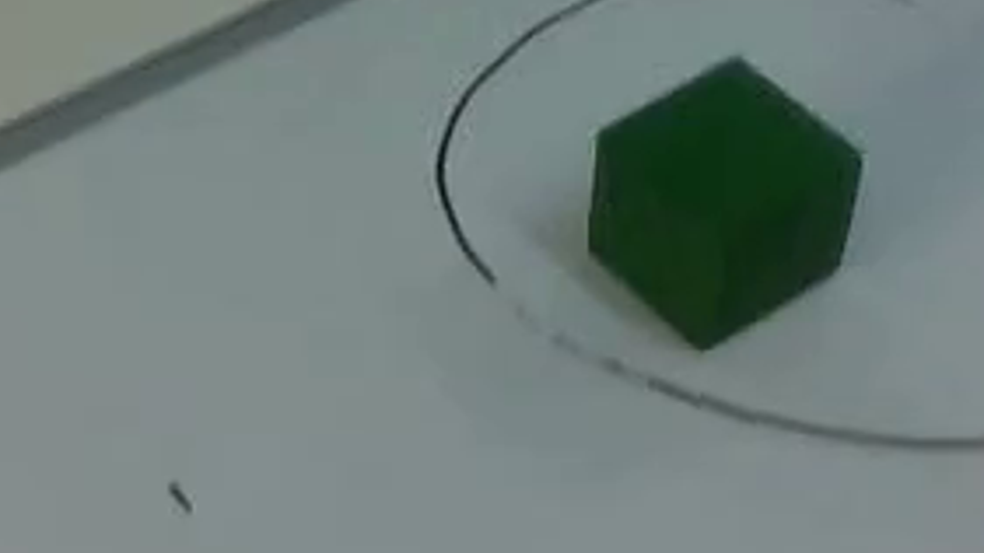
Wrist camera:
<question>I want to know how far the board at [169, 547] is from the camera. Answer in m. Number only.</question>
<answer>0.545</answer>
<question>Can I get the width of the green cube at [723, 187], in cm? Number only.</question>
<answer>7.1</answer>
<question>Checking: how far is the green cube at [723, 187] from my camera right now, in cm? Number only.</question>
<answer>54.9</answer>
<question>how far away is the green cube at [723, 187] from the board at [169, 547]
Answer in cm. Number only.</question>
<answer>16.8</answer>
